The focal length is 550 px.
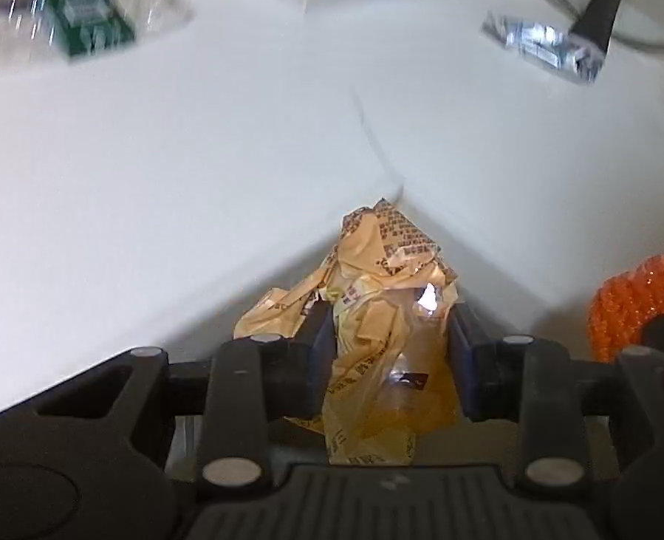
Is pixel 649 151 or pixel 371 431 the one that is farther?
pixel 649 151

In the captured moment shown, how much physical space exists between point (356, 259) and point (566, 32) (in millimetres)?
660

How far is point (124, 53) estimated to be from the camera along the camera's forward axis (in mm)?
361

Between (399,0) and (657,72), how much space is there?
1.300 feet

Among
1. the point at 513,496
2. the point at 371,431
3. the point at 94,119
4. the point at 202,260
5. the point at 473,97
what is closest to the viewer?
the point at 513,496

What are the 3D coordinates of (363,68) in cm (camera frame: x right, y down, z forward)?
(2.3, -16.2, 41.9)

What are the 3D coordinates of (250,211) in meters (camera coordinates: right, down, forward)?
(-0.043, -0.030, 0.286)

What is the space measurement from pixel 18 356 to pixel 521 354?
193 millimetres

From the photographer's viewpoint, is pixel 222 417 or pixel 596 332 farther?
pixel 596 332

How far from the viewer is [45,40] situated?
0.35m

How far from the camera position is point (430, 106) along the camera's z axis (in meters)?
0.40

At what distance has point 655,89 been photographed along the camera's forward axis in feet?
1.91

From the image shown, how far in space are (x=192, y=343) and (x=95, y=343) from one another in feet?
0.15

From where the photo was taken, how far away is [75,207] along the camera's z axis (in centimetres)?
25.8

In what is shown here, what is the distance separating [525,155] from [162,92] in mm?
266

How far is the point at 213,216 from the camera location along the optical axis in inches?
10.88

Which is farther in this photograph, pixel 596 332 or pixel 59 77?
pixel 59 77

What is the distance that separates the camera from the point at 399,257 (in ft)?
0.49

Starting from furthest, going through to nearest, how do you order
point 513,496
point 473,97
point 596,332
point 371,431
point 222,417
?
point 473,97 → point 596,332 → point 371,431 → point 222,417 → point 513,496

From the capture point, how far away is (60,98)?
1.021 ft

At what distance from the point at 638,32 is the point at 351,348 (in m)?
0.76

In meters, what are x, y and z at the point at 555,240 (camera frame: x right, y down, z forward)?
(0.140, -0.016, 0.324)

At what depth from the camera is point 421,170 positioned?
1.126ft
